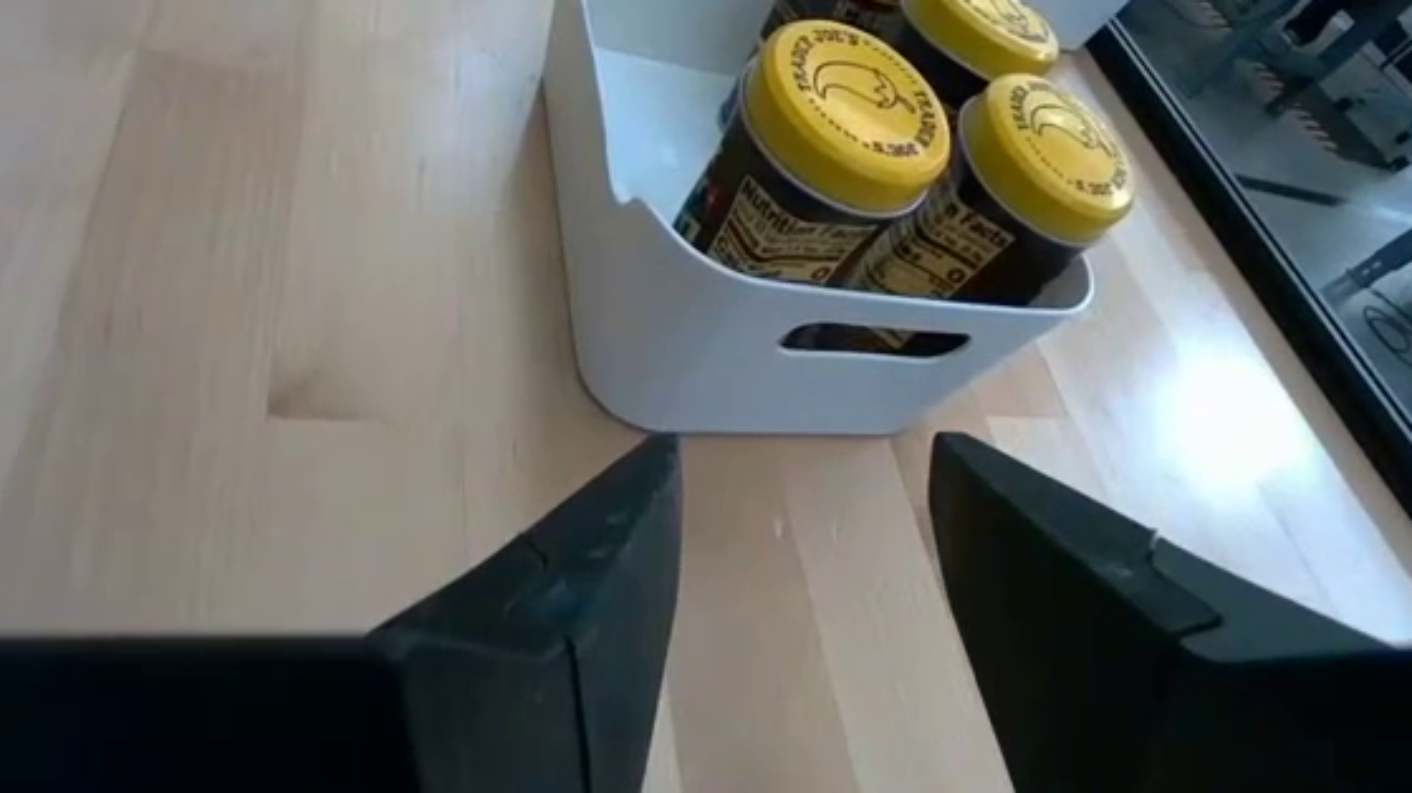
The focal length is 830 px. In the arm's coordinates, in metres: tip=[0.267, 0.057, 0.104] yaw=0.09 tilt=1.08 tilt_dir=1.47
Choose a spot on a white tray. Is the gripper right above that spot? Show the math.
White tray: pixel (680, 321)
Where the gripper would land: (605, 715)
Offset right in the picture ≈ -0.003 m
Offset up in the picture ≈ 0.074 m
Picture right, in the arm's axes = (cos(yaw), sin(yaw)) = (cos(0.09), sin(0.09)) = (0.996, 0.090)
Picture up, in the arm's axes = (-sin(yaw), cos(yaw)) = (-0.090, 0.996)
Move = offset right × picture right + offset up × picture up = -0.003 × (0.996, 0.090) + 0.074 × (-0.090, 0.996) = (-0.010, 0.073) m
Goal = tip + move = (0.267, 0.057) + (-0.010, 0.073) = (0.257, 0.130) m
Distance to move = √((-0.010)² + 0.073²) = 0.074 m
Lined up (within 0.02 m)? 0.074 ≥ 0.02, so no
